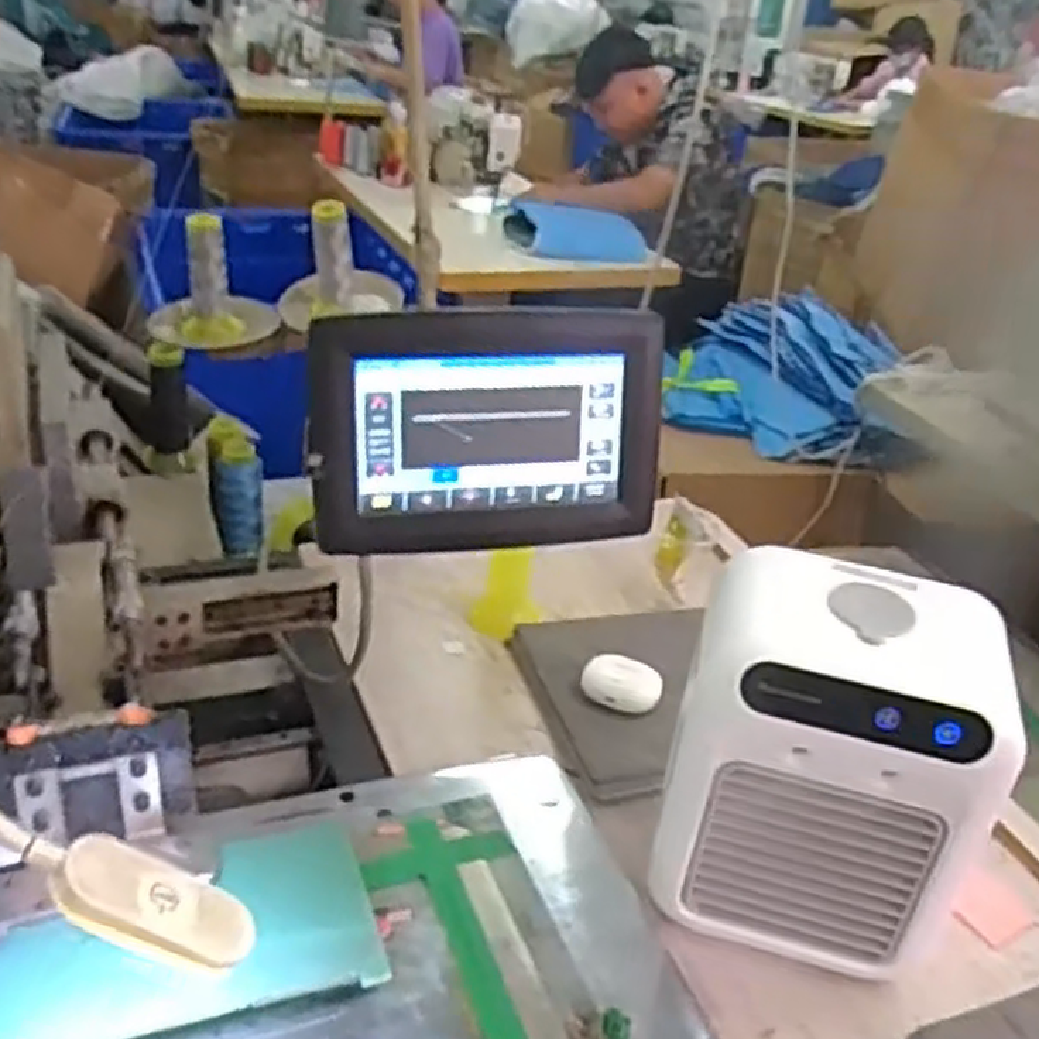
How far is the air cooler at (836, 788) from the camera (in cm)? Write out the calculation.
Edge pixels: (893, 570), (788, 958)
Real span ≈ 22.5 cm
Span in pixels = sqrt((893 - 788)^2 + (958 - 570)^2) = 402 px
Focal length ≈ 1050 px
Distance from the camera = focal length * real span / span in pixels = 1050 * 22.5 / 402 = 58.8 cm
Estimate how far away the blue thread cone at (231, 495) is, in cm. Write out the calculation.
Edge pixels: (232, 419), (239, 559)
Real span ≈ 14.3 cm
Span in pixels = sqrt((239 - 232)^2 + (559 - 419)^2) = 140 px
Distance from the camera = focal length * real span / span in pixels = 1050 * 14.3 / 140 = 107.2 cm
